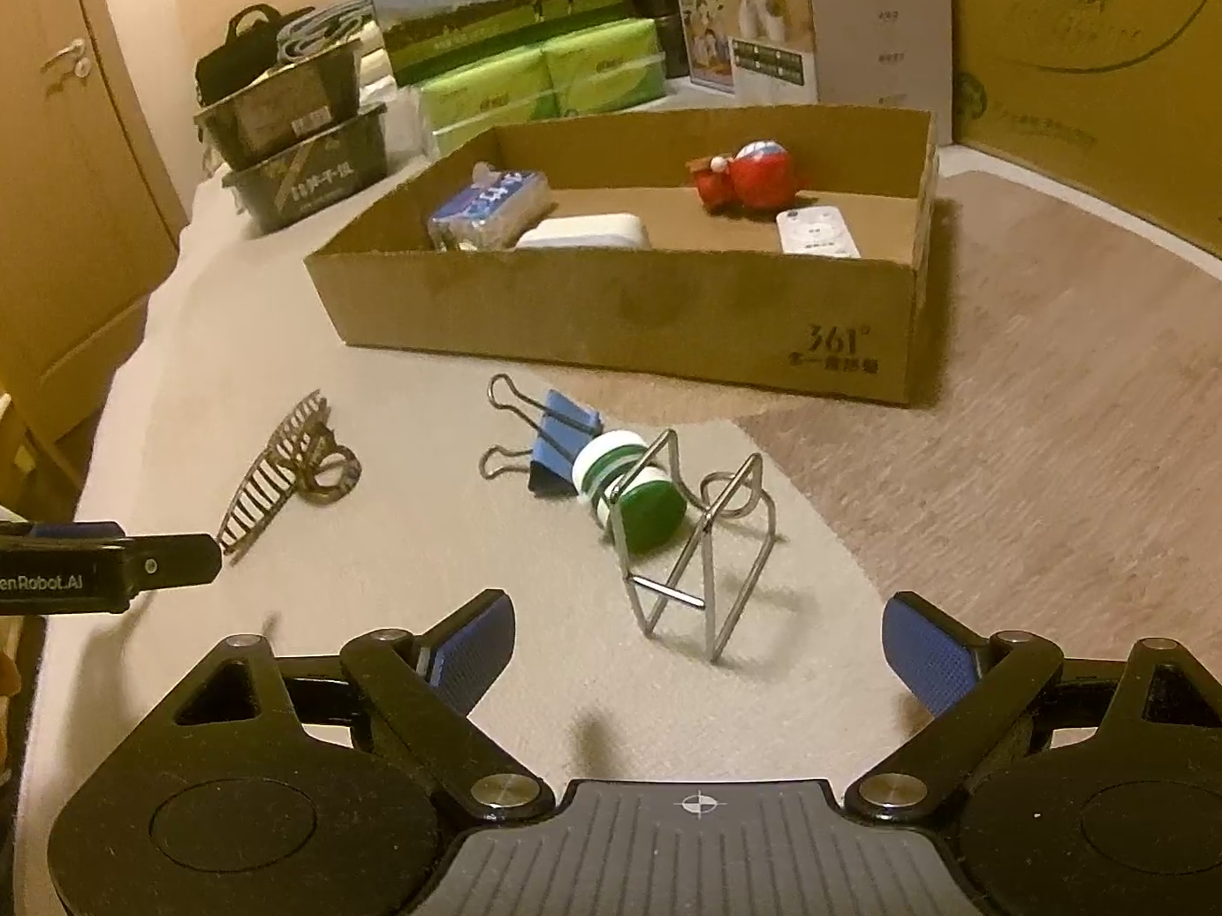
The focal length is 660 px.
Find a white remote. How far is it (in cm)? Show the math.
Pixel: (815, 230)
Edge pixels: (778, 232), (849, 232)
Span in pixels = 849 - 778 = 71 px
Physical span ~ 4.0 cm
Distance = focal length * physical span / span in pixels = 660 * 4.0 / 71 = 37.2 cm
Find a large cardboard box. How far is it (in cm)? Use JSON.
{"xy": [839, 15], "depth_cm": 37.6}
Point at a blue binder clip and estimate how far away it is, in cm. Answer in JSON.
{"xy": [565, 426], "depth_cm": 26.4}
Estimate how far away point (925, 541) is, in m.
0.218
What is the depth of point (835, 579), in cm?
21.3
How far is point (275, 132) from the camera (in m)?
0.540
